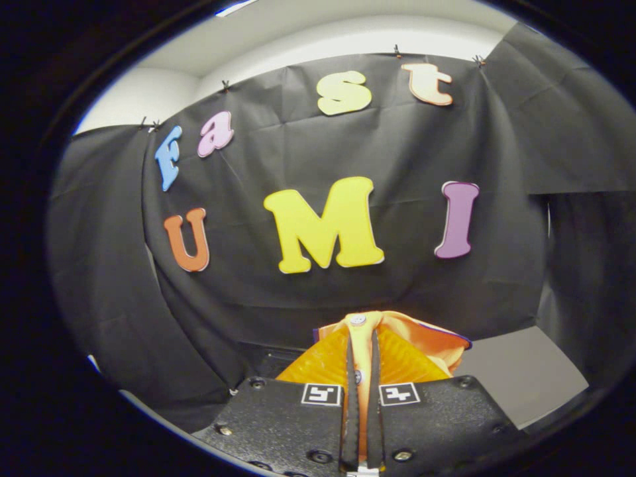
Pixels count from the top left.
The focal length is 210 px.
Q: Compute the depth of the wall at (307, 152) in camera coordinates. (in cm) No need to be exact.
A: From the viewpoint of this photo, the wall at (307, 152) is 65 cm away.
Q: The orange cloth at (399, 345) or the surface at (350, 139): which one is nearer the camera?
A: Depth-wise, of the orange cloth at (399, 345) and the surface at (350, 139), the nearer is the orange cloth at (399, 345).
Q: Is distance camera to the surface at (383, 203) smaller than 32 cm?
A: No
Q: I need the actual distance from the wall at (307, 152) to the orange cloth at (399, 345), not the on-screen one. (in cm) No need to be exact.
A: In the real scene, the wall at (307, 152) and the orange cloth at (399, 345) are separated by 68 cm, point to point.
